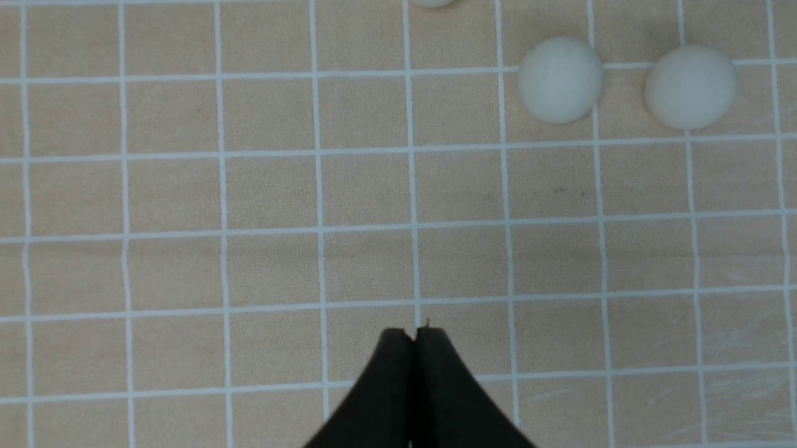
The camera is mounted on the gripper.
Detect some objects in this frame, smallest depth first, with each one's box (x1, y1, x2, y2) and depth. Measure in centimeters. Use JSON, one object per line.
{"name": "white ball", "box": [517, 37, 604, 124], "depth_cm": 25.4}
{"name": "white ball", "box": [645, 45, 737, 131], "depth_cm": 25.6}

